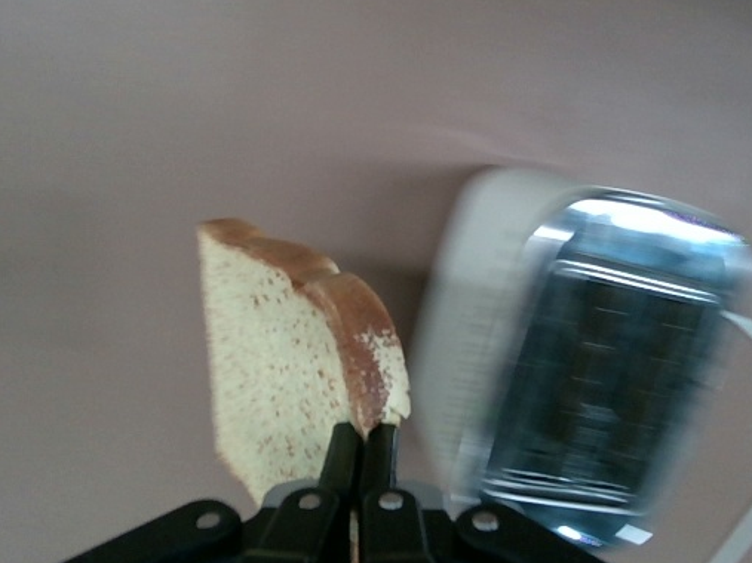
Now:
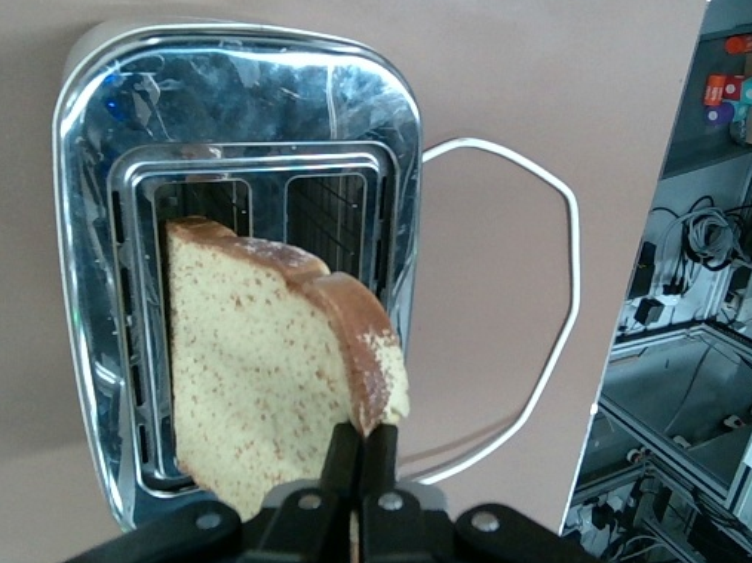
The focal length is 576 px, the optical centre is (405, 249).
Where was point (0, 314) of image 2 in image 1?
hidden
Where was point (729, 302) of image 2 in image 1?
out of view
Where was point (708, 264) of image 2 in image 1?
out of view
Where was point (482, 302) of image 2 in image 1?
[691, 450]
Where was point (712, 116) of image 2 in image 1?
out of view
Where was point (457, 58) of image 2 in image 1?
hidden
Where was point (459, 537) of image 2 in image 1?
on the gripper
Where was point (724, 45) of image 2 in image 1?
out of view
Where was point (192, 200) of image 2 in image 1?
[584, 293]
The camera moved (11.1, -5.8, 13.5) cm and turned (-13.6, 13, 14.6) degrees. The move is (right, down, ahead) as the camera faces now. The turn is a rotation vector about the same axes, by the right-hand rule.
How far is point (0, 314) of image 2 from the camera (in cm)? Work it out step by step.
Match in image 1: hidden, so can't triangulate
Estimated depth ≈ 37.1 cm
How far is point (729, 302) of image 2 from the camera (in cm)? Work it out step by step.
Match in image 1: out of view, so can't triangulate
Estimated depth ≈ 207.7 cm
